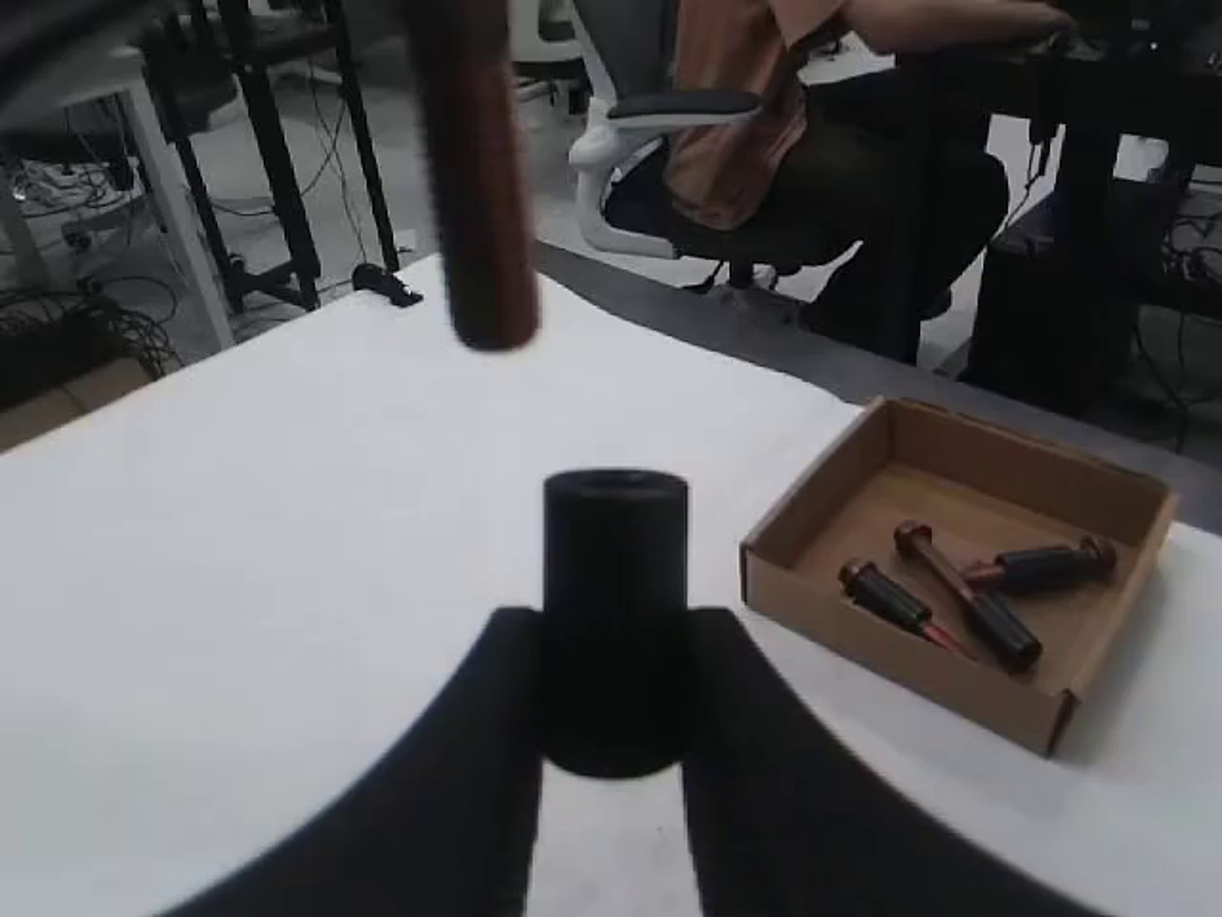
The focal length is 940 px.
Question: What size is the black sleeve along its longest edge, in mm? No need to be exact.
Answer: 37

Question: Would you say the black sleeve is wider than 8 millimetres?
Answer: yes

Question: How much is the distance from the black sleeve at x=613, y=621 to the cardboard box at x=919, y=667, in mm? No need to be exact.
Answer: 336

